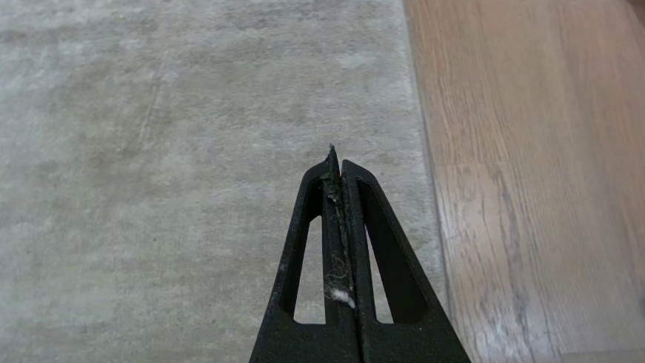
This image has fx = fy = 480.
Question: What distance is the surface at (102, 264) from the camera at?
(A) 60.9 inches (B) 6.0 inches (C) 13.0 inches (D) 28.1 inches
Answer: (D) 28.1 inches

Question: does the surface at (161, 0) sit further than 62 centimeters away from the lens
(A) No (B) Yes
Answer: (B) Yes

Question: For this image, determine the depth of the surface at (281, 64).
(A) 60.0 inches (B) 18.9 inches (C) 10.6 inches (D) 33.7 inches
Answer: (D) 33.7 inches

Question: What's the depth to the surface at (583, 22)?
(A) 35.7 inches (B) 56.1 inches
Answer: (A) 35.7 inches

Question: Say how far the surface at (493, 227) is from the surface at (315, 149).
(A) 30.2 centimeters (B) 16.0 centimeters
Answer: (A) 30.2 centimeters

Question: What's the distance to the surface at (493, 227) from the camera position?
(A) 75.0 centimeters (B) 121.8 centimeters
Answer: (A) 75.0 centimeters

